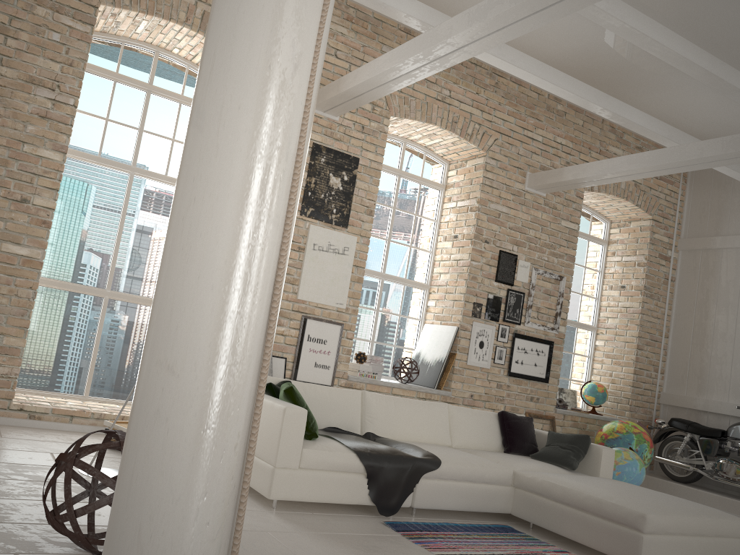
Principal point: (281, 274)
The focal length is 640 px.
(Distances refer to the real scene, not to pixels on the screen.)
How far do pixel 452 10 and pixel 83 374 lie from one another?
5.30 meters

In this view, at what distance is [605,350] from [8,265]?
8.13m

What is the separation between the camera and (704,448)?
8.09 meters

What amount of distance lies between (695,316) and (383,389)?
514cm

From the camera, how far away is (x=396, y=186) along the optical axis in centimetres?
798

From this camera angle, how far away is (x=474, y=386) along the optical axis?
7625mm

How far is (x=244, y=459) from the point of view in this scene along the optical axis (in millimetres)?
1147

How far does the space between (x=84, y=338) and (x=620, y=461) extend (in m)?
5.64

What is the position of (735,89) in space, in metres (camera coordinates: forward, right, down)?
(5.96, 4.20, -1.71)

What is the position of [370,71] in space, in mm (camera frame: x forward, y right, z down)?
(5718, 791, -1802)

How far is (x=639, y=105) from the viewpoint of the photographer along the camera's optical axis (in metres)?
8.13

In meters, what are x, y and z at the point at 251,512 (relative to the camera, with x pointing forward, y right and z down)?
(4.02, -0.19, 1.48)

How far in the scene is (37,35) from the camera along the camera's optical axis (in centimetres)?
549

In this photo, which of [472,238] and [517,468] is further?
[472,238]

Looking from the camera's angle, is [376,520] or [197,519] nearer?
[197,519]

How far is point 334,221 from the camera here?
678 centimetres

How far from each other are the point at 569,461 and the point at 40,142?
5237 millimetres

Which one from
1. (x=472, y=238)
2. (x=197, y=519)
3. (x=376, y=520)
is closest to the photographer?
(x=197, y=519)

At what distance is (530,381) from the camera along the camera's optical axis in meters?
8.03

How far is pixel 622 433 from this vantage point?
25.5 feet

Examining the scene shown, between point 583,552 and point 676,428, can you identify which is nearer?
point 583,552

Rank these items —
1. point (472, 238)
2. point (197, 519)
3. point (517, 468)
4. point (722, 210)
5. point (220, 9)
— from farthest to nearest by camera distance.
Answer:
point (722, 210) → point (472, 238) → point (517, 468) → point (220, 9) → point (197, 519)

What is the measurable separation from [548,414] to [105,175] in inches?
240
